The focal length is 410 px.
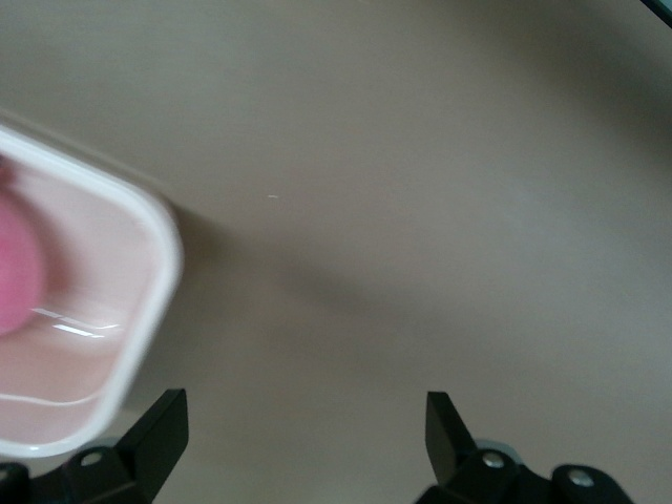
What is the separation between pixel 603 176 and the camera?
51.6 cm

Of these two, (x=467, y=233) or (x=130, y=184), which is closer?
(x=130, y=184)

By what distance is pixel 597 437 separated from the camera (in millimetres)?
635

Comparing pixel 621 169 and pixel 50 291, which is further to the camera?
pixel 621 169

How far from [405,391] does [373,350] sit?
8.1 cm

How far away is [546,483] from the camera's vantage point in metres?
0.10

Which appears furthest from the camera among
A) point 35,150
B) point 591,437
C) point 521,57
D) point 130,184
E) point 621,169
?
point 591,437

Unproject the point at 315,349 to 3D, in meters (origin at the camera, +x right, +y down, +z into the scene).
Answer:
(-0.029, 0.118, 0.503)

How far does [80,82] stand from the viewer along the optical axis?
1.266 feet

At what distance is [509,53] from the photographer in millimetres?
454

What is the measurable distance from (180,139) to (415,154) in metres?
0.26

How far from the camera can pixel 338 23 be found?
16.28 inches

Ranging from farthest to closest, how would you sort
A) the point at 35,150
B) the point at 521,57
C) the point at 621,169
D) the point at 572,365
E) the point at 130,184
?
the point at 572,365, the point at 621,169, the point at 521,57, the point at 130,184, the point at 35,150

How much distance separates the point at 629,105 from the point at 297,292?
1.537 feet

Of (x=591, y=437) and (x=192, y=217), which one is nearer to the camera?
(x=192, y=217)

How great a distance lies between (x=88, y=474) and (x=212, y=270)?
36.5cm

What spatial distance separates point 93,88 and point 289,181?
207mm

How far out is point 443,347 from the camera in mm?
537

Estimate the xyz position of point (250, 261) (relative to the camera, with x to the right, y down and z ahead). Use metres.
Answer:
(-0.100, 0.009, 0.460)

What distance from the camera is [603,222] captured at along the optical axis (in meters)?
0.53

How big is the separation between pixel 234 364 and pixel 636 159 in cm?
57.2

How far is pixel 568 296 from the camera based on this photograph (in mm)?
554

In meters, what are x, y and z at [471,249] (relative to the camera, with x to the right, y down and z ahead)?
(0.167, -0.005, 0.508)
